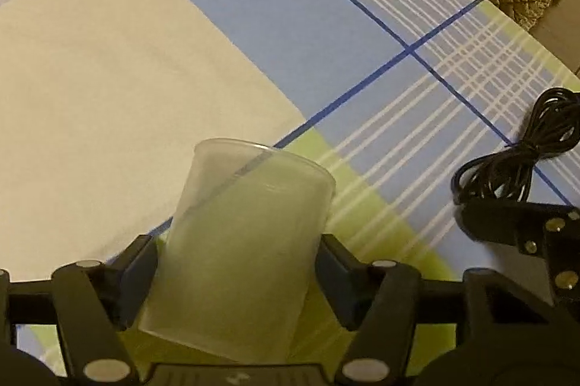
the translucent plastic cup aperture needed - 47 millimetres.
